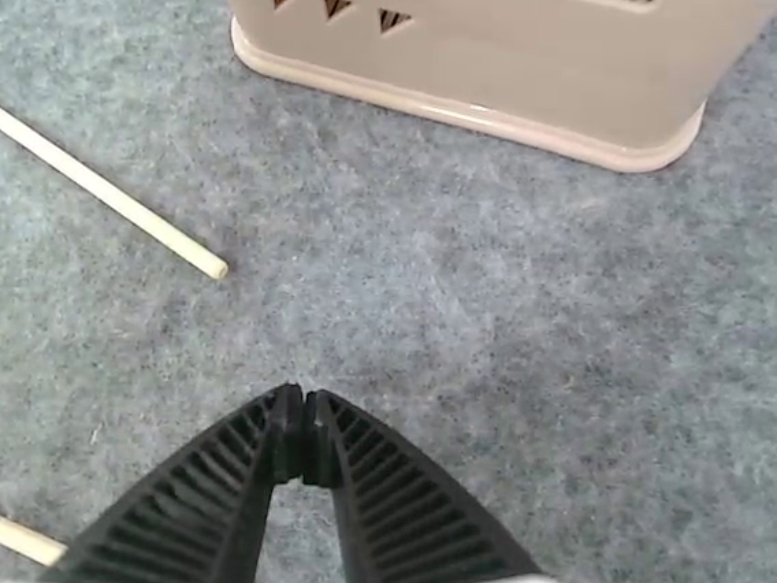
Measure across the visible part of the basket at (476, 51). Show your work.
True size: about 12.8 cm
Opposite edges: (263, 73), (722, 73)
Size in the image = 722 - 263 = 459 px
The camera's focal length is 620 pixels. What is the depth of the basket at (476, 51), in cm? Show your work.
Depth = focal length * true size / size in the image = 620 * 12.8 / 459 = 17.3 cm
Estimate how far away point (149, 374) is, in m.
0.169
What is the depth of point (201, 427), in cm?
16.2
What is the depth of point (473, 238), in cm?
17.4
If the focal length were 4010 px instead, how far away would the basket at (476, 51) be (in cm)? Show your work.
Depth = focal length * true size / size in the image = 4010 * 12.8 / 459 = 111.8 cm
